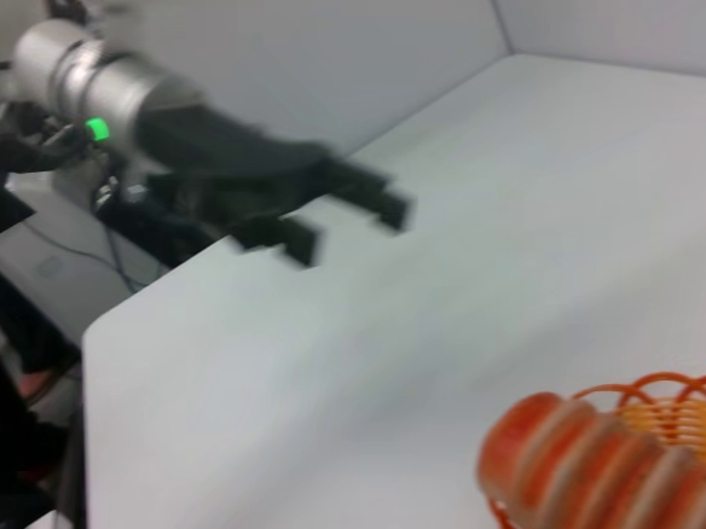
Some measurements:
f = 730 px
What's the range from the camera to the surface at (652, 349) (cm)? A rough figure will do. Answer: 40
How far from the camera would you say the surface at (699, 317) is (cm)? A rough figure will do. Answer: 41
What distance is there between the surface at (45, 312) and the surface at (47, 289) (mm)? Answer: 57
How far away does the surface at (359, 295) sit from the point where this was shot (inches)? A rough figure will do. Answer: 24
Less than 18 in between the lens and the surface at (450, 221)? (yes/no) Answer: No.
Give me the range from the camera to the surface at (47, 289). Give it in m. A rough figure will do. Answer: 1.60
